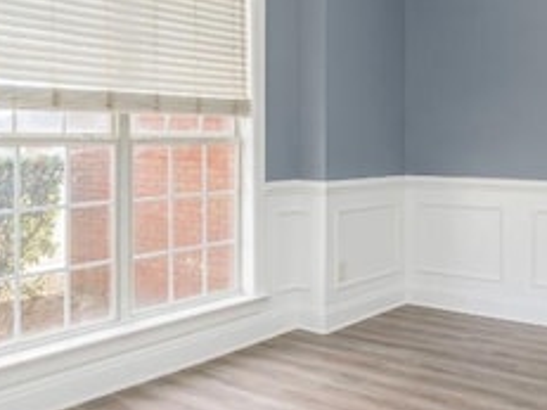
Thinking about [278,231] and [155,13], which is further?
[278,231]

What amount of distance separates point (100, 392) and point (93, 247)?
66cm

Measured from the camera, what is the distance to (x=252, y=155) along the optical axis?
4.13 meters

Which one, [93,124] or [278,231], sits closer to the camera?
[93,124]

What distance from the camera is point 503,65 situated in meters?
4.41

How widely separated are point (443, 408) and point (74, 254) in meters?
1.82

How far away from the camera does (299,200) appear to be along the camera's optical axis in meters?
4.41

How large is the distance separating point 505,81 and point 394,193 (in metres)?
1.10

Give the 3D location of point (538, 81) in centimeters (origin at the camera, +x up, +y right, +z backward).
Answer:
(80, 173, -425)

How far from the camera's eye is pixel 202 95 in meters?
3.83

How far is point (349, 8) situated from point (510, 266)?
6.55ft

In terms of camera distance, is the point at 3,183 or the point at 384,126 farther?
the point at 384,126

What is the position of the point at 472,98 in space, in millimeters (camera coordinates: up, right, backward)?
(735, 1378, -4576)

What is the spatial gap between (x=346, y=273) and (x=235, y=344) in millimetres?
876

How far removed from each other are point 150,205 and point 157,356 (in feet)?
2.49

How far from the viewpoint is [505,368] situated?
11.6 ft

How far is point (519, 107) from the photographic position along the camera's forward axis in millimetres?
4353

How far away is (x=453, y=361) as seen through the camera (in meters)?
3.69

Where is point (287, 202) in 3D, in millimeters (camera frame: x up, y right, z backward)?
(24, 116, -4375)

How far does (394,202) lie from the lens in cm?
487

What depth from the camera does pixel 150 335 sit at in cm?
363
